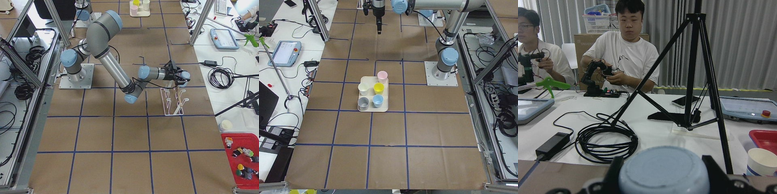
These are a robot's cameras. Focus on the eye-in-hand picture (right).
**Question:** Is the gap between the fingertips and the upturned pale blue cup at (663,168) smaller than 10 cm?
**Answer:** yes

